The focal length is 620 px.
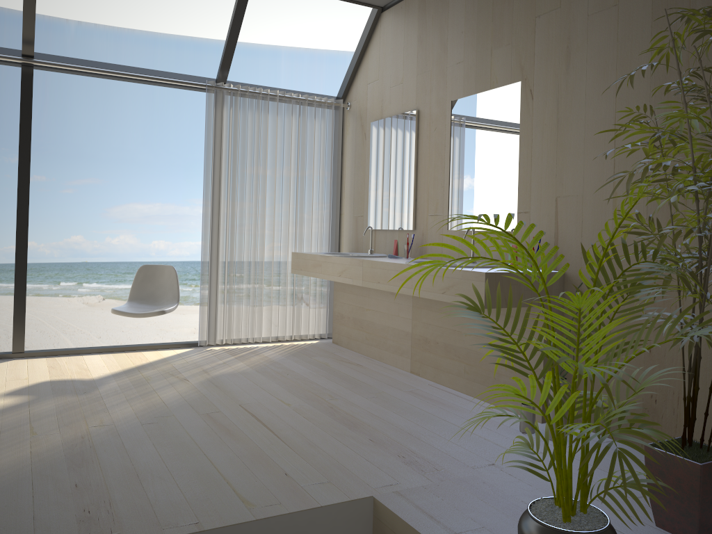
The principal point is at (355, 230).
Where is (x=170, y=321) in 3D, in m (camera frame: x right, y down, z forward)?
(-4.39, 2.17, 14.60)

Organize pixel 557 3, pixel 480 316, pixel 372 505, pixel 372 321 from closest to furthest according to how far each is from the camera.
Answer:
pixel 480 316 → pixel 372 505 → pixel 557 3 → pixel 372 321

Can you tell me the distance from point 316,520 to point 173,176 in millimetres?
13384

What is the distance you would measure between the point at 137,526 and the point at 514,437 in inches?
68.5

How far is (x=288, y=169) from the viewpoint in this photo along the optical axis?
514 cm

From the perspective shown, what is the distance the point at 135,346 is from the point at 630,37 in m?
3.89

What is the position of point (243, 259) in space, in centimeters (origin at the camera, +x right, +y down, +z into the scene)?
(-91, 23, 493)

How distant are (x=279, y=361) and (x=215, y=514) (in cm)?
243

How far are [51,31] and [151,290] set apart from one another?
11585mm

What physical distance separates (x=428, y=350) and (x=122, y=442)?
6.58ft

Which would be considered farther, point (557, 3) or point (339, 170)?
point (339, 170)

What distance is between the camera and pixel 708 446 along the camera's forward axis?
6.51ft

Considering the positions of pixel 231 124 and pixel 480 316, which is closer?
pixel 480 316

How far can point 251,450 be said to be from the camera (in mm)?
2632

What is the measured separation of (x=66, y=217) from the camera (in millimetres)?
13754

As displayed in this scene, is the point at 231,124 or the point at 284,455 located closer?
the point at 284,455

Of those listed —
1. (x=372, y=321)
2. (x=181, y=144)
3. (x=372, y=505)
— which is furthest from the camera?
(x=181, y=144)

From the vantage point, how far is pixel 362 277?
4011mm

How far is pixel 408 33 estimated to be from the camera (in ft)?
15.1

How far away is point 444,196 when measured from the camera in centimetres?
414

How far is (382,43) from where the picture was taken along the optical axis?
194 inches

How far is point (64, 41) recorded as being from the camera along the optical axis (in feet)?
45.0

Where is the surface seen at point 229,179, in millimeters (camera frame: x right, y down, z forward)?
(-1013, -402, 4912)
